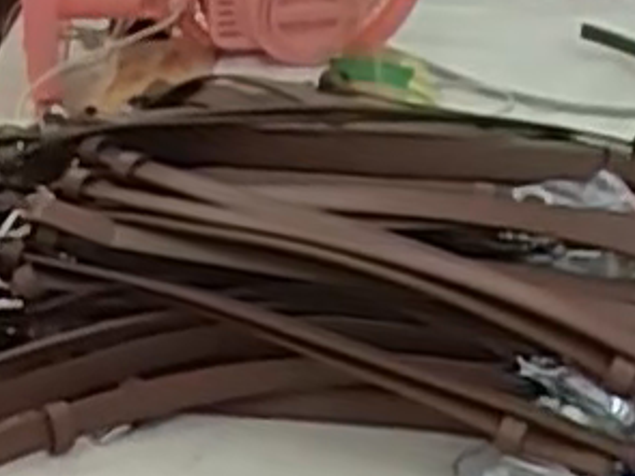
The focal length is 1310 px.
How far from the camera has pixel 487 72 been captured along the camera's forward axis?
1065 millimetres

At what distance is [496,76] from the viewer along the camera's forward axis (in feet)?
3.47

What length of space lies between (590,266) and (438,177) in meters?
0.08

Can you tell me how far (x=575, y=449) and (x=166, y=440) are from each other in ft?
0.55

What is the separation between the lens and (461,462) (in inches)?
22.13

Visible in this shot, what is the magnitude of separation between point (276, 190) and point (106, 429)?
0.425ft

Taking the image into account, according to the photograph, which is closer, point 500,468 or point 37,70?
point 500,468

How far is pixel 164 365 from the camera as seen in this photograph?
1.876 feet

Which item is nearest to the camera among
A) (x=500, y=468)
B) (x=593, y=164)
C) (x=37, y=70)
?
(x=500, y=468)

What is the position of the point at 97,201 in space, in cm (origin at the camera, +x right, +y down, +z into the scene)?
(-9.8, -1.6, 58.1)

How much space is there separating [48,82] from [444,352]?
430 mm

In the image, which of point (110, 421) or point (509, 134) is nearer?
point (110, 421)

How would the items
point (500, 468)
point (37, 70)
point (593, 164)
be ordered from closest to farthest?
point (500, 468)
point (593, 164)
point (37, 70)

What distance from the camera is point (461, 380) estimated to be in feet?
1.80

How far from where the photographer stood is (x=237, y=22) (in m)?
0.86

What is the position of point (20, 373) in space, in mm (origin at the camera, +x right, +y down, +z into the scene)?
(-127, 58, 558)

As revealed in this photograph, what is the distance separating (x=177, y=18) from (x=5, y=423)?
422 millimetres

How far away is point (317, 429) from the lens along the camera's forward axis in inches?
22.78

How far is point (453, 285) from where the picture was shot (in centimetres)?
53.9

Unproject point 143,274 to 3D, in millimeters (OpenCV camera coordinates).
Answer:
(-75, 16, 560)

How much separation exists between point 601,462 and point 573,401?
1.11 inches

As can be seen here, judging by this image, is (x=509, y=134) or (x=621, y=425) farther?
(x=509, y=134)

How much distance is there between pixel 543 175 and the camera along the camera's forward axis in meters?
0.62
